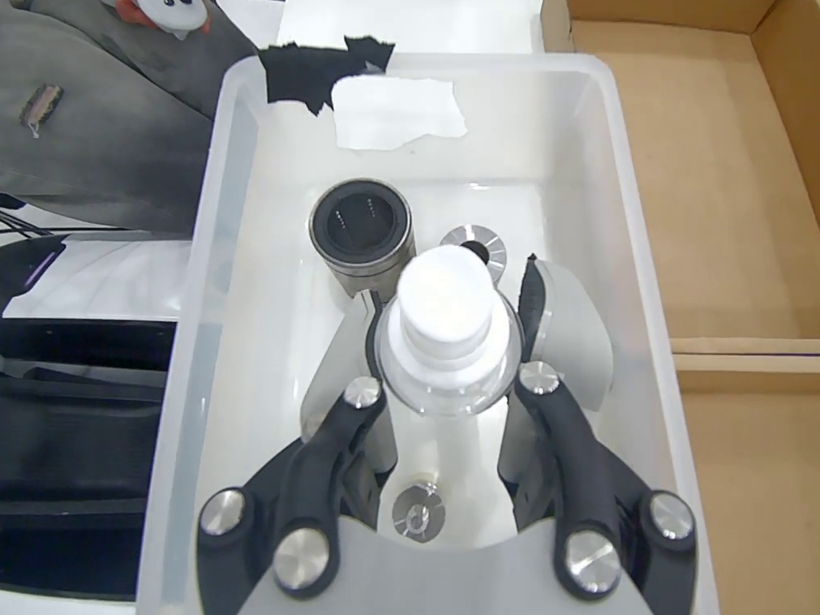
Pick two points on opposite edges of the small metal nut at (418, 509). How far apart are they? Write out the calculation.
Actual size: about 3.0 cm
Edge pixels: (401, 492), (440, 530)
Size in the image = sqrt((440 - 401)^2 + (530 - 492)^2) = 54 px
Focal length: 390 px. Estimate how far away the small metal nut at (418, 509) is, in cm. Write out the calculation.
Depth = focal length * actual size / size in the image = 390 * 3.0 / 54 = 21.7 cm
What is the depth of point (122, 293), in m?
0.47
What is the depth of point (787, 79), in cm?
31.2
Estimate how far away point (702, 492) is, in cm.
22.5
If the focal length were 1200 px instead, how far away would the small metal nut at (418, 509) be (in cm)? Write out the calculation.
Depth = focal length * actual size / size in the image = 1200 * 3.0 / 54 = 66.7 cm
